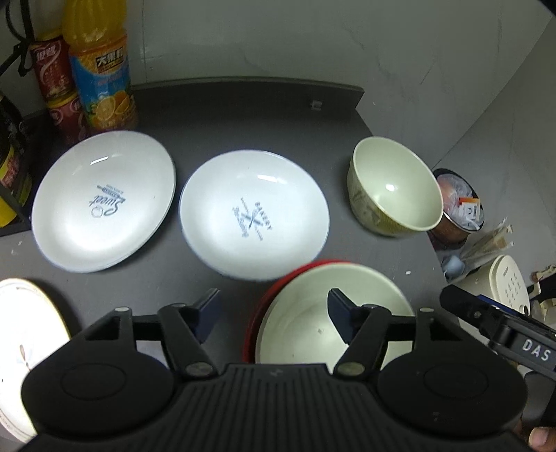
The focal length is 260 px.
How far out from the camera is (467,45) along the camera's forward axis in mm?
363

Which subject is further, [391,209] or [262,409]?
[391,209]

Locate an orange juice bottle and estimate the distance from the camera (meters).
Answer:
(101, 70), 0.208 meters

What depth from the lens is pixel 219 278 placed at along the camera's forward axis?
0.276 m

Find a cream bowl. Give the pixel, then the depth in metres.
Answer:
[396, 188], 0.374 metres

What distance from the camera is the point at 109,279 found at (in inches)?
9.57

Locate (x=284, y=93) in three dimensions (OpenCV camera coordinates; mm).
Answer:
(8, -242, 416)

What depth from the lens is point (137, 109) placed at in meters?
0.349

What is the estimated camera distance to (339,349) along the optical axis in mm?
257

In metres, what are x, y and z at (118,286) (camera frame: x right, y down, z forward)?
(-0.178, 0.062, 0.243)

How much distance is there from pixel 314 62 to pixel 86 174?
40.3cm

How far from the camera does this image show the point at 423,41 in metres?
0.361

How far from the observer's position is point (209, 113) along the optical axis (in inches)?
15.13

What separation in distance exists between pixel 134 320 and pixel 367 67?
531 millimetres

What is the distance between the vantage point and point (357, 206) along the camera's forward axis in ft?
1.044

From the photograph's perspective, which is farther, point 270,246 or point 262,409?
point 270,246

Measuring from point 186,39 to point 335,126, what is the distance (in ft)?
0.974
